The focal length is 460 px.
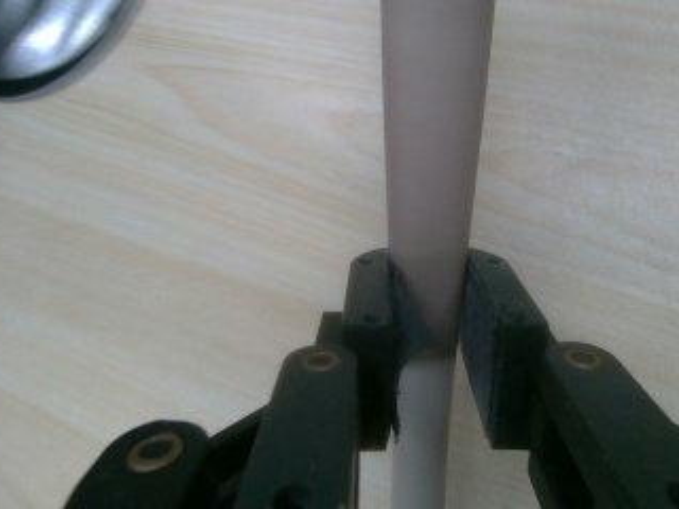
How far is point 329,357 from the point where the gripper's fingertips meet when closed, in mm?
46

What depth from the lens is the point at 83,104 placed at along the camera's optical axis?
0.696ft

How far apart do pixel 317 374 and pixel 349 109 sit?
0.409 feet

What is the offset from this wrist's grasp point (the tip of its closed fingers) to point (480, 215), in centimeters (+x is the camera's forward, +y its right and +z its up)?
(3.9, 2.8, 2.2)

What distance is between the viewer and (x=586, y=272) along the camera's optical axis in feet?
0.453

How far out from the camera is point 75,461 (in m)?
0.204

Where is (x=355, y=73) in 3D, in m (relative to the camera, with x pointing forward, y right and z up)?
(0.169, 0.006, 0.067)

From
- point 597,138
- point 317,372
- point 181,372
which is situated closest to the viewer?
point 317,372

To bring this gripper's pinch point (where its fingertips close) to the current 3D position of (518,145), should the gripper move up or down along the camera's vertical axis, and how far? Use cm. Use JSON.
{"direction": "up", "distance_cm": 4.5}

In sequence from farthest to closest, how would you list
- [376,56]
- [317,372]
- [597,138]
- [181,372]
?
[181,372], [376,56], [597,138], [317,372]

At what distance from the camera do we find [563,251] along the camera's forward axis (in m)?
0.141

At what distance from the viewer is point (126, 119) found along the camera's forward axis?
0.204 m

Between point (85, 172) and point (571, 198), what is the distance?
0.197 m

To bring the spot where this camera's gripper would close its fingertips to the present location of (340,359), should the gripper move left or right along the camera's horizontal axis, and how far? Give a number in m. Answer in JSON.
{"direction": "left", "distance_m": 0.019}

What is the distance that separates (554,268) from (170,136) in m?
0.157

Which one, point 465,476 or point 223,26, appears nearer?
point 465,476

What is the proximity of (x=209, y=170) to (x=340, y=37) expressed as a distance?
0.073 m

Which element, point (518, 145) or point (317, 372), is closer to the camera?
point (317, 372)

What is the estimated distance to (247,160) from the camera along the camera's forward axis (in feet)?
0.600

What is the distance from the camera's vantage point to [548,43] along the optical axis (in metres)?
0.146

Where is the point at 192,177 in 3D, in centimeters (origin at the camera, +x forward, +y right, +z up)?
(19.1, -5.9, 3.1)

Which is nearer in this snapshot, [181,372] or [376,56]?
[376,56]

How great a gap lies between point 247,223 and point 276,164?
26 millimetres

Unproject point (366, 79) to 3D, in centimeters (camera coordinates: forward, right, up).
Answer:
(16.8, 1.0, 6.4)

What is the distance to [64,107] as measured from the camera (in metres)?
0.216

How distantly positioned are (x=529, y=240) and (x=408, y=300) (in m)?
0.075

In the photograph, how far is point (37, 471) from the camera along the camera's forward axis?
0.693 ft
